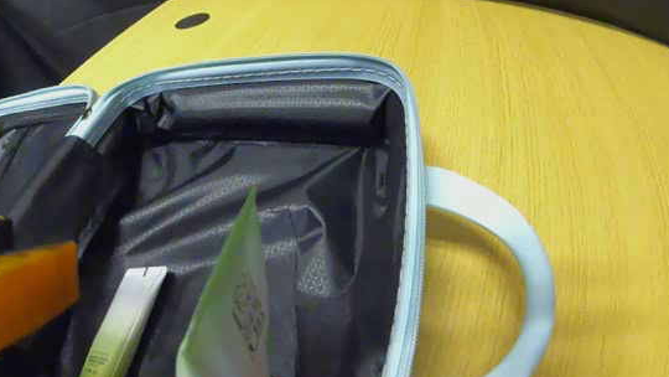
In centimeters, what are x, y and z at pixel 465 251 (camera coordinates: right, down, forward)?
(9.0, 4.5, 25.7)

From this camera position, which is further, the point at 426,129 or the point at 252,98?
the point at 426,129

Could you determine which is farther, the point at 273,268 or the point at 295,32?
the point at 295,32

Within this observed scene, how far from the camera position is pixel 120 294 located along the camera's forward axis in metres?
0.22

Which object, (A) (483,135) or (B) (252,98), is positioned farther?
(A) (483,135)

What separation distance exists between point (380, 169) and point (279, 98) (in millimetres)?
90

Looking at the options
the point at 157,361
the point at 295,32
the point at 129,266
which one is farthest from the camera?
the point at 295,32

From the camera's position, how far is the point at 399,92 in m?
0.25

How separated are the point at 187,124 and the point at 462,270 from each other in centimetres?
24.0

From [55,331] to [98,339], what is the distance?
0.04 meters

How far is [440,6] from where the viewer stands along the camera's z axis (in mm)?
494

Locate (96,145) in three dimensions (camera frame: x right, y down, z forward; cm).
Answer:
(-17.0, -3.8, 25.0)

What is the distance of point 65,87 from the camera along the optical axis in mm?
292

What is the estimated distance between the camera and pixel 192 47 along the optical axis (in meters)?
0.47

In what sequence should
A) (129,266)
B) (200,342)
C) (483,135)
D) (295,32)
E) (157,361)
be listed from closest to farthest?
(200,342) < (157,361) < (129,266) < (483,135) < (295,32)

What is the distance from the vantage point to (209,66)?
0.879 ft

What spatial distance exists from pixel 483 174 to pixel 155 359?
0.910 ft

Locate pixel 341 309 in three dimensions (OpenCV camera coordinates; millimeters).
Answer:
(7, 78, 222)

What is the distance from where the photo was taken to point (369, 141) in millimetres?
286

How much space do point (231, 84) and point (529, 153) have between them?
251mm

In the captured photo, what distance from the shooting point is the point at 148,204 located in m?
0.28

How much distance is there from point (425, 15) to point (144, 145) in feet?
1.31

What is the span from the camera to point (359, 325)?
21.2 centimetres
